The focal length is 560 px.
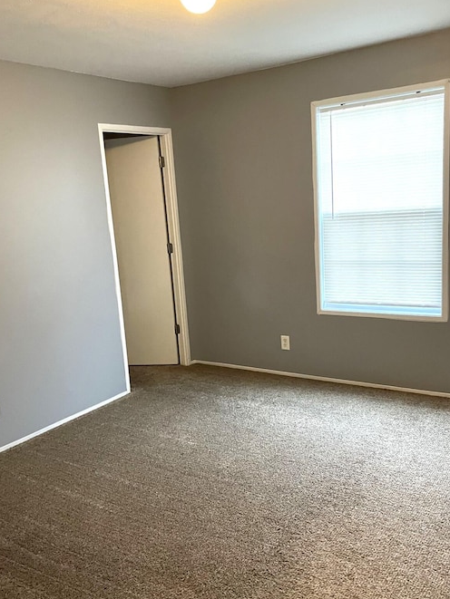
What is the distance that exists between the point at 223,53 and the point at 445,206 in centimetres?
175

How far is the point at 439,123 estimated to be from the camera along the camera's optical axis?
3.70 meters

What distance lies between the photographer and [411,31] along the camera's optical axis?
3520mm

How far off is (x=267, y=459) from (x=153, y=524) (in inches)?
32.6

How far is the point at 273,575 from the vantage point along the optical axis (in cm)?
220

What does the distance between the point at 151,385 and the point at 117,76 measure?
2406mm

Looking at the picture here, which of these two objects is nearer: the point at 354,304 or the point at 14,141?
the point at 14,141

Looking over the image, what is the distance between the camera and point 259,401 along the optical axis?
13.5 ft

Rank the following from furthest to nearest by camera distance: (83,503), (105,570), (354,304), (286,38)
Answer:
(354,304), (286,38), (83,503), (105,570)

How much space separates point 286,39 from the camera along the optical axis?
136 inches

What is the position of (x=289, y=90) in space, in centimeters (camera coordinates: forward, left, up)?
(421, -47, 154)

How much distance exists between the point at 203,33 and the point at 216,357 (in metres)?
2.73

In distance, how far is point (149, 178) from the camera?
4.89 m

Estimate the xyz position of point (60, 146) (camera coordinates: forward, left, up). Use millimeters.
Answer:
(3874, 1134, 1053)

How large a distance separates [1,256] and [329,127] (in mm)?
2441

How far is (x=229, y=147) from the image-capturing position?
457 centimetres

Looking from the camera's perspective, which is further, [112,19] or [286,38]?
[286,38]

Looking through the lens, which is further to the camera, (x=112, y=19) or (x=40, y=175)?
(x=40, y=175)

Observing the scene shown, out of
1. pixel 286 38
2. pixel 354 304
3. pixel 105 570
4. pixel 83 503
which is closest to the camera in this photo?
pixel 105 570

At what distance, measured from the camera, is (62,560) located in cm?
238

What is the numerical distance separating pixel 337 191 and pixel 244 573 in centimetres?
281

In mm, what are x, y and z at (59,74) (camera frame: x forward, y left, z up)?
(3823, 1121, 1520)

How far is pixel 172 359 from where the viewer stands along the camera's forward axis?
516cm
